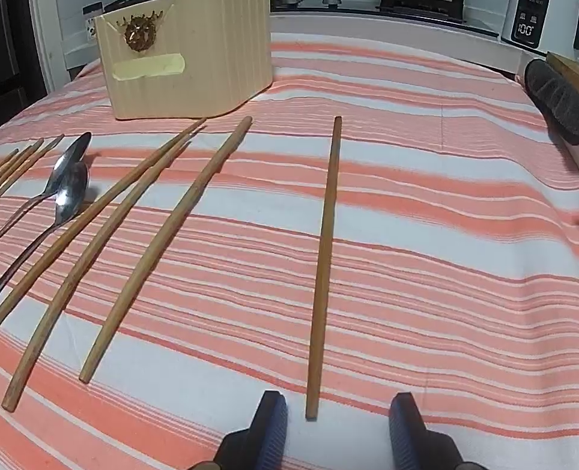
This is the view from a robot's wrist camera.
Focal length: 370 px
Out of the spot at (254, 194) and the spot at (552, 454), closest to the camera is the spot at (552, 454).
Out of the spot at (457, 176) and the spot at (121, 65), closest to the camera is the spot at (457, 176).
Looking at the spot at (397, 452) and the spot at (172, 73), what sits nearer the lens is the spot at (397, 452).
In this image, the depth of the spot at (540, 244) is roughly 16.7 cm.
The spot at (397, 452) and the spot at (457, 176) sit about 18.5 cm from each other.
